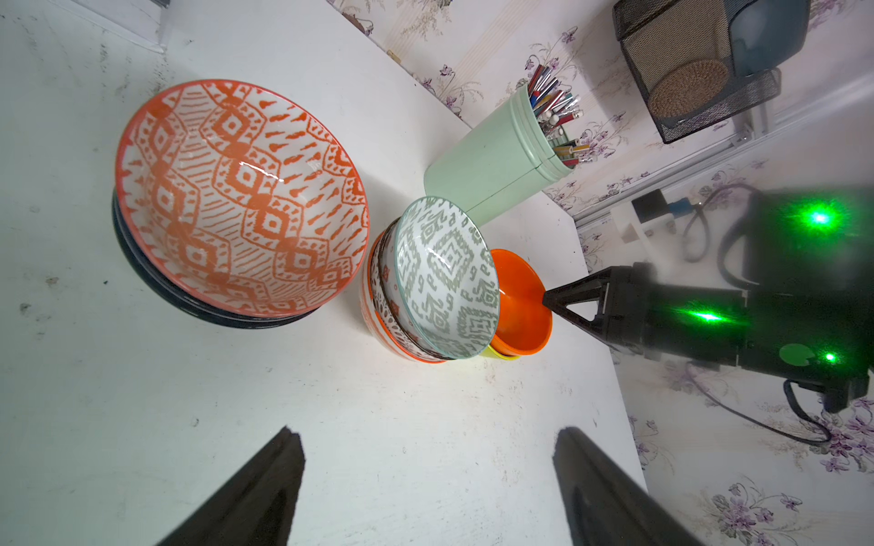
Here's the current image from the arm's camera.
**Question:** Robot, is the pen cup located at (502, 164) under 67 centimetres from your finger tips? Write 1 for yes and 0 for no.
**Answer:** 1

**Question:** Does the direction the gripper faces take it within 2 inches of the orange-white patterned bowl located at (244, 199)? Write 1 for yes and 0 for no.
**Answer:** 0

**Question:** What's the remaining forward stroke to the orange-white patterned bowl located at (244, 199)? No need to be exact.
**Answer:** Something like 0.13 metres.

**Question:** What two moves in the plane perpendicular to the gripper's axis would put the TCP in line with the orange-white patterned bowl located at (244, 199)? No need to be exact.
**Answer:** The gripper should go 0.12 metres to the left and 0.04 metres up.

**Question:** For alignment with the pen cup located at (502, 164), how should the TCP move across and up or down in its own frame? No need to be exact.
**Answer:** The alignment correction needed for the pen cup located at (502, 164) in the end effector's frame is 0.08 metres to the right and 0.03 metres up.

